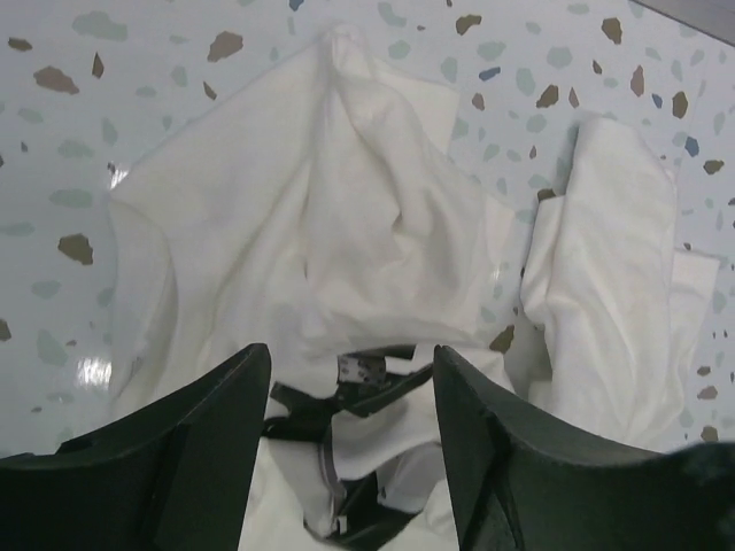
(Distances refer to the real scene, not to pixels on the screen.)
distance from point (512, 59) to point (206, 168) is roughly 21 centimetres
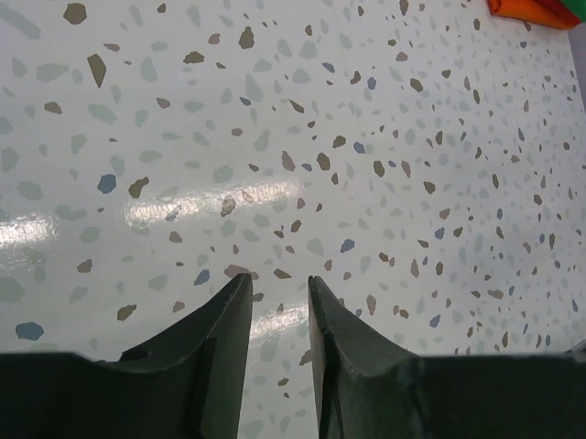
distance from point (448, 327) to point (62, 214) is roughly 40 centimetres
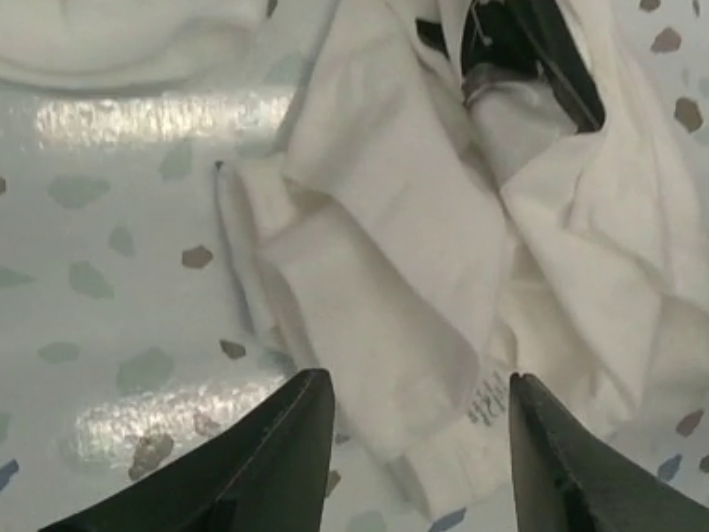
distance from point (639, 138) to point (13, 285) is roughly 22 centimetres
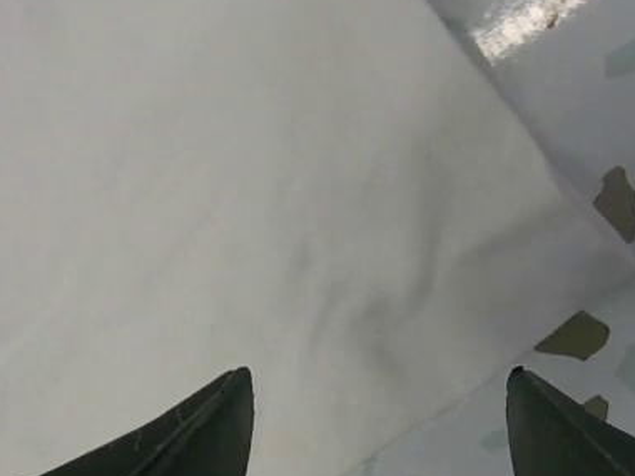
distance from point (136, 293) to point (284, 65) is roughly 10 centimetres
